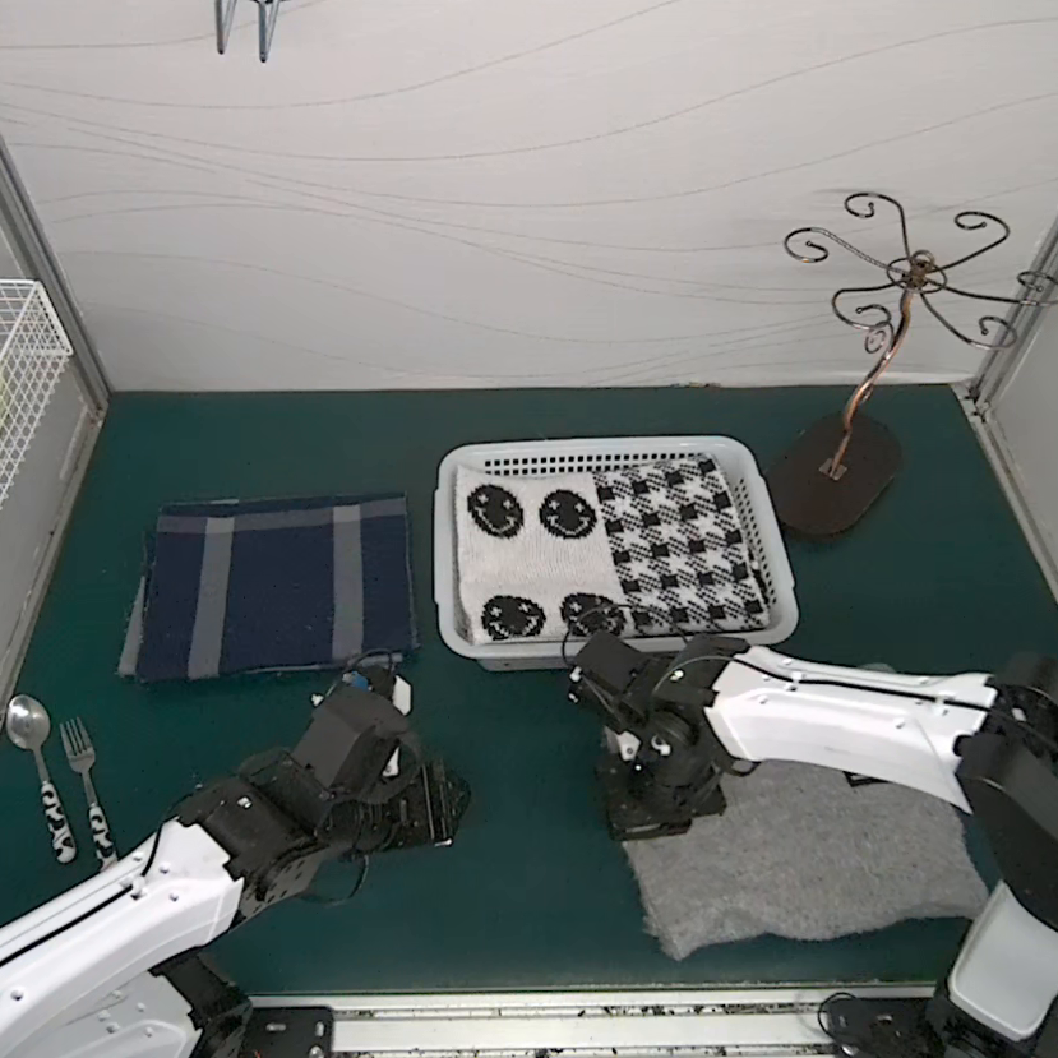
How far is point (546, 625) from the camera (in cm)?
88.1
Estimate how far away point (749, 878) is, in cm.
80.8
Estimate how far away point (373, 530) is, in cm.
106.2
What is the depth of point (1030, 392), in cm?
119.5
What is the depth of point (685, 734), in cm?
64.1
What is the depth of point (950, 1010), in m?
0.654
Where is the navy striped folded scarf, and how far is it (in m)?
(226, 586), 1.013 m
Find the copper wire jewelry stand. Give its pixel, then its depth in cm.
(834, 475), 112.4 cm
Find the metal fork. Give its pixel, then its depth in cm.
(78, 748), 91.9 cm
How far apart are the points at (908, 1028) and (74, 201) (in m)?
1.138
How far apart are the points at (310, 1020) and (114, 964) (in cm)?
32.4
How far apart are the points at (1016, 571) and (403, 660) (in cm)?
69.8
